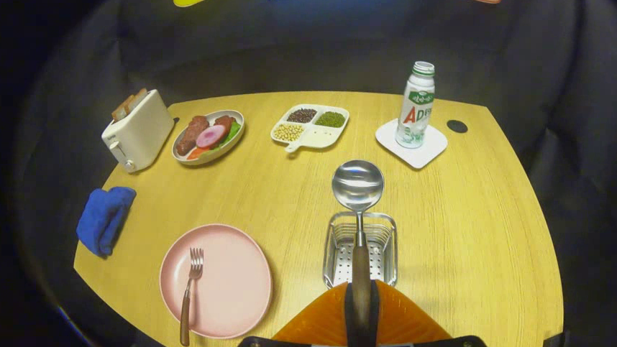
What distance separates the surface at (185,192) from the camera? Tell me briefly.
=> It's 17.7 in away.
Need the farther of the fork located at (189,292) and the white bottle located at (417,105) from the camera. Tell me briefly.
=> Probably the white bottle.
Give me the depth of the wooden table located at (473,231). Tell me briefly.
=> The camera is 11.4 in from the wooden table located at (473,231).
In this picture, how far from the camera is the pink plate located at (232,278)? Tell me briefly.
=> About 12.0 in from the camera.
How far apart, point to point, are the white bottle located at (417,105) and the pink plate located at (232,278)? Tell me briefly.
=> I'd say 18.0 in.
